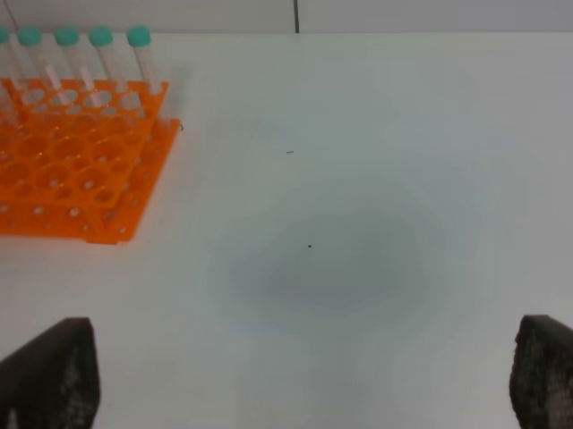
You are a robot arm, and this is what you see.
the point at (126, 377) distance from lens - 40.3 cm.
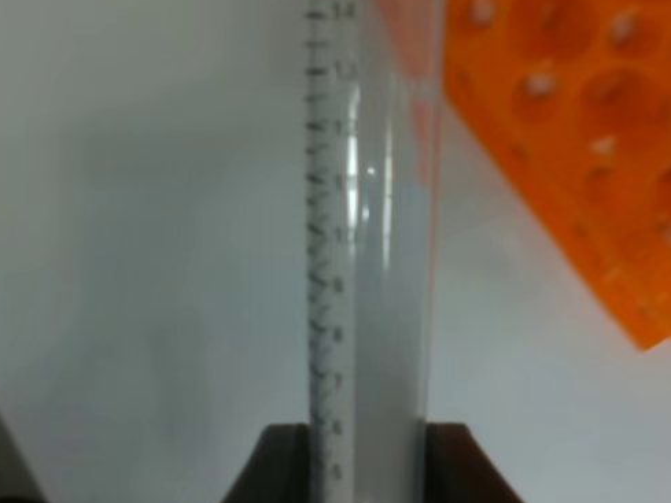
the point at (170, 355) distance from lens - 32.1 cm.
